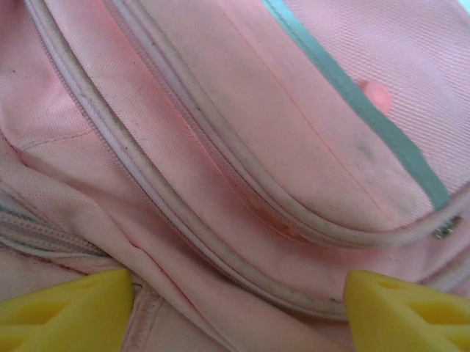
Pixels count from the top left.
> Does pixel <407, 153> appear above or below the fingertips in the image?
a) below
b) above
b
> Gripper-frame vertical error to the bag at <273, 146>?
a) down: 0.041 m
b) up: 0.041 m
b
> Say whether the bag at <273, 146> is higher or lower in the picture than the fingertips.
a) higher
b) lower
a
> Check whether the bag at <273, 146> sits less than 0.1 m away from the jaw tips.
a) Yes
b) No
a
